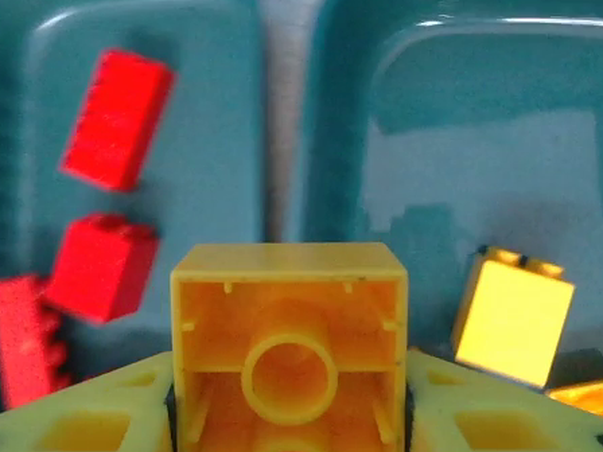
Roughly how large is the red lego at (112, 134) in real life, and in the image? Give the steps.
Actual span ≈ 6.4 cm
Endpoints: (94, 184), (142, 58)
Span in the image = √((142 - 94)² + (184 - 58)²) = 135 px
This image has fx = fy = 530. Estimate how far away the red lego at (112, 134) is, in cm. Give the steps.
Depth = focal length × actual span / span in the image = 530 × 6.4 / 135 = 25.1 cm
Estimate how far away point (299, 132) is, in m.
0.185
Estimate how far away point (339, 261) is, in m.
0.080
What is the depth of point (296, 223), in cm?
18.6
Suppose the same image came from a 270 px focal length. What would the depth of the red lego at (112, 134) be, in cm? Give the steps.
Depth = focal length × actual span / span in the image = 270 × 6.4 / 135 = 12.8 cm
